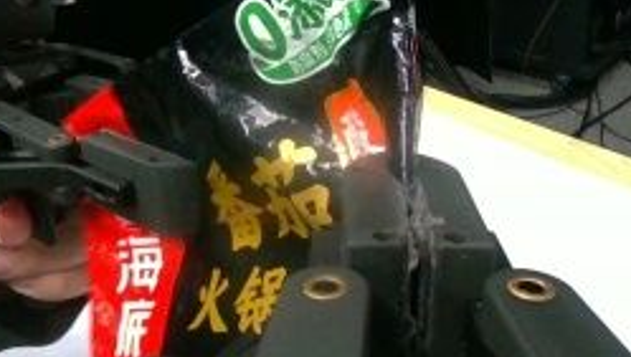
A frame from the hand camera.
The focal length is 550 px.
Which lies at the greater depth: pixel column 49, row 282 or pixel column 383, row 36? pixel column 49, row 282
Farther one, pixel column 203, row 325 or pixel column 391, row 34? pixel column 203, row 325
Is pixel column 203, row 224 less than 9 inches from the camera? yep
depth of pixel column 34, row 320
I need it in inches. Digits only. 10.6
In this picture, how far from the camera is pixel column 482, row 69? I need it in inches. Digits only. 63.7
